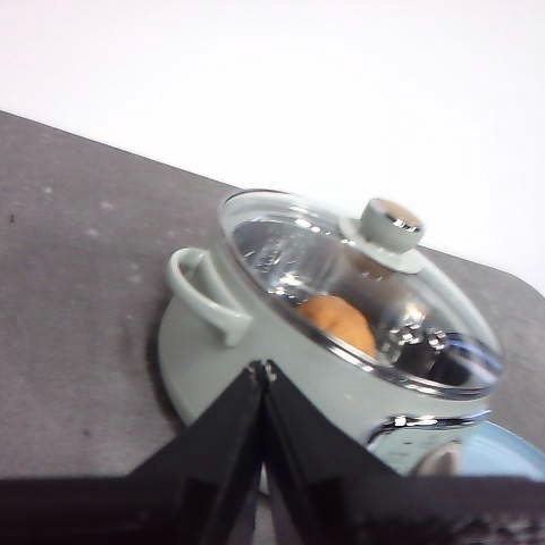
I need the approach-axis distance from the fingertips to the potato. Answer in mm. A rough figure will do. 235
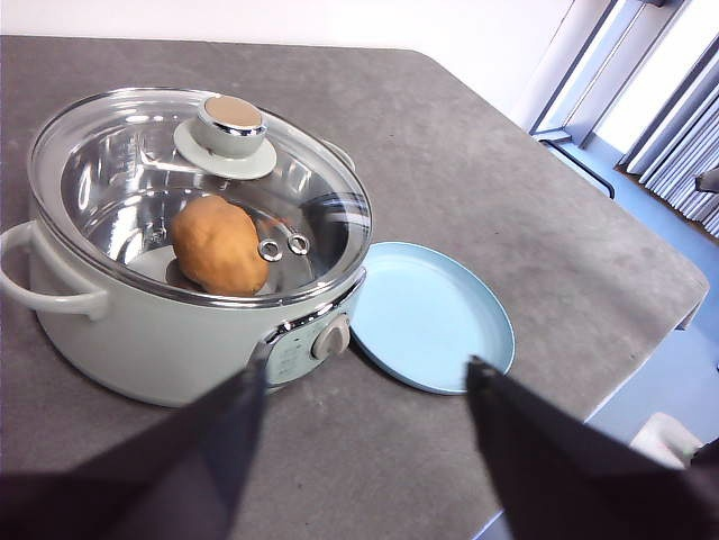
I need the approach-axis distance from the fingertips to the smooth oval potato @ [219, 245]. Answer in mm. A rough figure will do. 249
